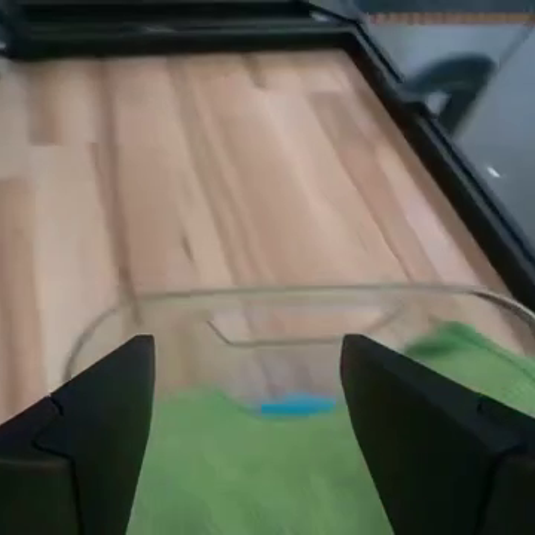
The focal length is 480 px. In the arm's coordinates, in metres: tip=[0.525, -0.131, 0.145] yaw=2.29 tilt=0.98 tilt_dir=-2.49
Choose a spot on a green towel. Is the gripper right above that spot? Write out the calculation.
Green towel: at (229, 483)
Where the gripper would land: (207, 466)
Offset right in the picture ≈ 0.009 m
Offset up in the picture ≈ -0.006 m
Picture right, in the arm's axes = (cos(yaw), sin(yaw)) = (cos(2.29), sin(2.29)) = (-0.659, 0.752)
Picture up, in the arm's axes = (-sin(yaw), cos(yaw)) = (-0.752, -0.659)
Move = offset right * picture right + offset up * picture up = 0.009 * (-0.659, 0.752) + (-0.006) * (-0.752, -0.659) = (-0.001, 0.011) m
Target = tip + move = (0.525, -0.131) + (-0.001, 0.011) = (0.524, -0.120) m
Length of the move = sqrt((-0.001)^2 + 0.011^2) = 0.011 m
Lined up (within 0.02 m)? 0.011 < 0.02, so yes
